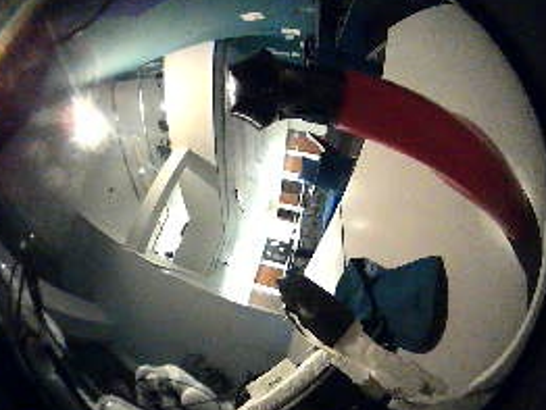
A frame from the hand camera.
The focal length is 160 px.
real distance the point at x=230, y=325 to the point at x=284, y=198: 17.1 feet
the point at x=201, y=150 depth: 11.5 feet
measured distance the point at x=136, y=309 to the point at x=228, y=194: 11.2 feet
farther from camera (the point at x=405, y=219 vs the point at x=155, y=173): The point at x=155, y=173
